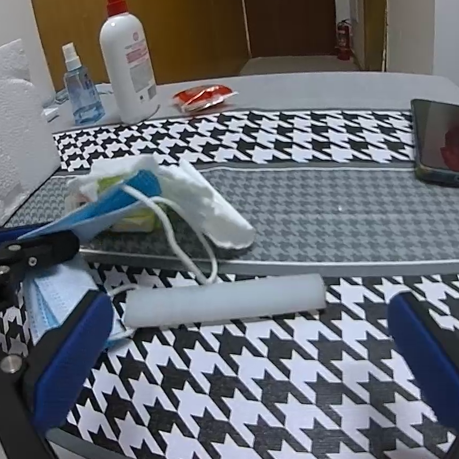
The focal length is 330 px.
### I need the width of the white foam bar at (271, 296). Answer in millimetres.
21 mm

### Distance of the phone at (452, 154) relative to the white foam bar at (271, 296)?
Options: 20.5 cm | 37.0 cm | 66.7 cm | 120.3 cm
20.5 cm

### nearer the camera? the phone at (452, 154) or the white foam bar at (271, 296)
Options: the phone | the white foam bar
the white foam bar

